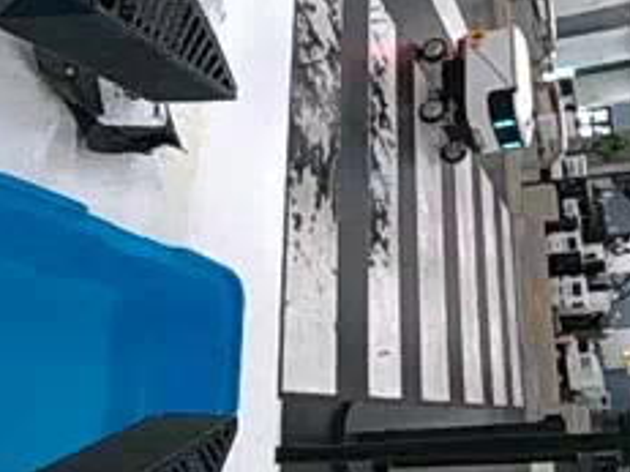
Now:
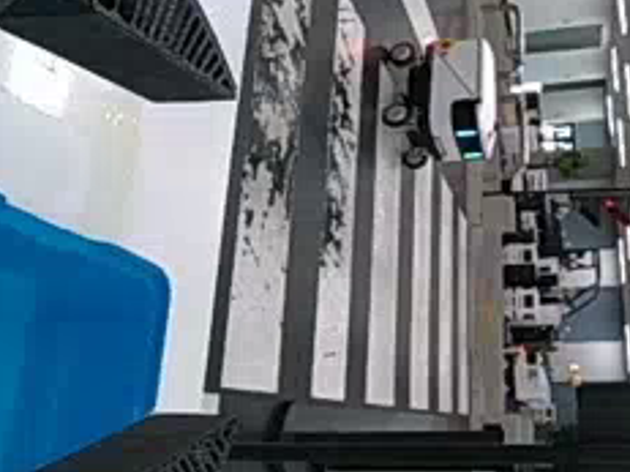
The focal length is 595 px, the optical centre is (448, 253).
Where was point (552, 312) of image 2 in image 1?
[601, 299]
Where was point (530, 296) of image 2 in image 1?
[578, 283]
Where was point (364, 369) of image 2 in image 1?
[418, 366]
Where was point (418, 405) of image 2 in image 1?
[474, 399]
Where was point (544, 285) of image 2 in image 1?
[591, 271]
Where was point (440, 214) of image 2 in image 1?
[482, 207]
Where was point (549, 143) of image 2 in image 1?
[586, 128]
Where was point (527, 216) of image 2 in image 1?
[570, 204]
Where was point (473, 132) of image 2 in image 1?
[510, 121]
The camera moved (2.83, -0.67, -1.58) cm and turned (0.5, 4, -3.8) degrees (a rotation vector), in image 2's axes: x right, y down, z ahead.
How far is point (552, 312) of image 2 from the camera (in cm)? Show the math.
Same point in image 1: (601, 299)
Lens distortion: small
Corrected for the turn = (601, 299) rotated by (-0.5, -4, 3.8) degrees = (554, 312)
Shift in x = 554 - 552 = 2 px, too small to triangulate
Depth ≈ 1040.2 cm
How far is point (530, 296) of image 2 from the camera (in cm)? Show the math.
Same point in image 1: (578, 283)
Lens distortion: small
Corrected for the turn = (578, 283) rotated by (-0.5, -4, 3.8) degrees = (533, 295)
Shift in x = 533 - 530 = 3 px, too small to triangulate
Depth ≈ 974.5 cm
